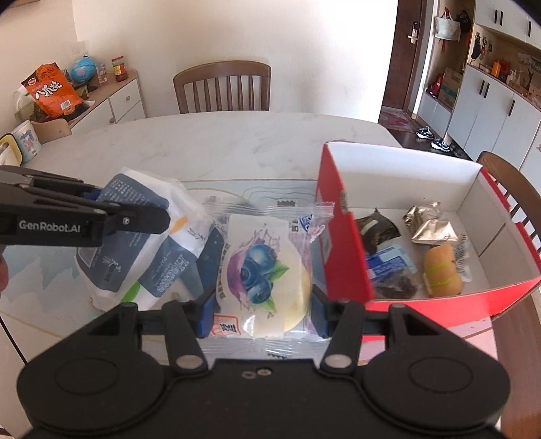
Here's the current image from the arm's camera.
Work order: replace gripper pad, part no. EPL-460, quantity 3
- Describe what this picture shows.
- A black gripper is in front of a clear package with blueberries pictured on it, on a table with a white and dark package and an open red box of small items, in a room with chairs and white cabinets.
- Less than 30 centimetres between the lens and the wrapped blueberry pastry at (x=264, y=274)?
- yep
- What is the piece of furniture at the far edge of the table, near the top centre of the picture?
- It is a wooden chair with a slatted back.
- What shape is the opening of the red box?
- Roughly rectangular
- Which object lies further away from the lens, the foil packet at (x=429, y=223) or the point at (x=443, y=270)?
- the foil packet
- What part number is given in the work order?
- The part number is EPL-460.
